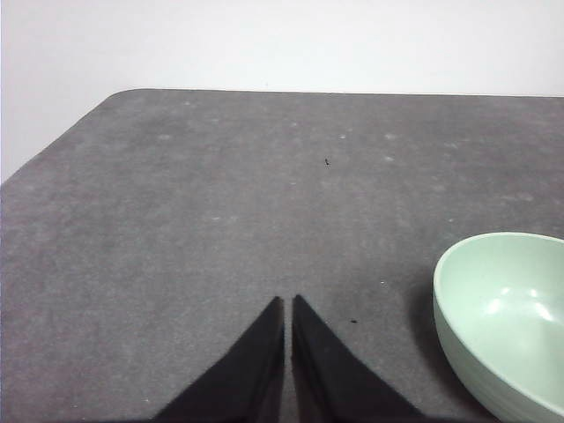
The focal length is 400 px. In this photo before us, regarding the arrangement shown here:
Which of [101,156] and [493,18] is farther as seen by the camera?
[493,18]

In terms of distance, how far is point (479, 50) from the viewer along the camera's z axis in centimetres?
68.0

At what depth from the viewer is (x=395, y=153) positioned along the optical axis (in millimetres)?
502

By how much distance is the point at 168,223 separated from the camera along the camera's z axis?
0.366 metres

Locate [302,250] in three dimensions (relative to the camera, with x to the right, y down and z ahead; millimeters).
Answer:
(12, 32, 335)

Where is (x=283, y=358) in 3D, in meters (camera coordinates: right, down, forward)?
(-0.001, 0.041, 0.112)

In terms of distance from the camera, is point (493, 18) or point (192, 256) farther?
point (493, 18)

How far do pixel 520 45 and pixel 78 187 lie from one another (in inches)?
27.83

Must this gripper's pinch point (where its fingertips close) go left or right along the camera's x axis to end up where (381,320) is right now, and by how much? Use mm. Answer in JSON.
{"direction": "right", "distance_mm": 62}

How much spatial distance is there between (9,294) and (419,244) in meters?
0.319

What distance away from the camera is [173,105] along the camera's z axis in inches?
25.24

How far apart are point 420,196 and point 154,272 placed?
0.269 metres

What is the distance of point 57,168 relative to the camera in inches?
17.87

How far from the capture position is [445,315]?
0.203 meters

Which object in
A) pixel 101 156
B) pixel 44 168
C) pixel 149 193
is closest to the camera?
pixel 149 193

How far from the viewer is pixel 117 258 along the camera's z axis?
0.322m

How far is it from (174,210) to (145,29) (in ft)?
1.380

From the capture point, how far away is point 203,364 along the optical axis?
241 millimetres

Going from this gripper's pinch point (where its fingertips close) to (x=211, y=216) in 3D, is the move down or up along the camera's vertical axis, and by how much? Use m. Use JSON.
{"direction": "up", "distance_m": 0.026}

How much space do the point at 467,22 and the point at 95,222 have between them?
635 mm

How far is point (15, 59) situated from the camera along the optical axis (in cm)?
67.5

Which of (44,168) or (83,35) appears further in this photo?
(83,35)

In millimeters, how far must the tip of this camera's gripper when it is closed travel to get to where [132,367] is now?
161

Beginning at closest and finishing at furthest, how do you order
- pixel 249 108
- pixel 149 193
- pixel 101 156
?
1. pixel 149 193
2. pixel 101 156
3. pixel 249 108

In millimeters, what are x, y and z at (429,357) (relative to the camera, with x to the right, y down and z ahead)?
(87, 90, 250)

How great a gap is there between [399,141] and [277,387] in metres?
0.479

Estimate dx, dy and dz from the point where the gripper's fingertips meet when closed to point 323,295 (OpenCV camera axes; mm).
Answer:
(25, 31, 168)
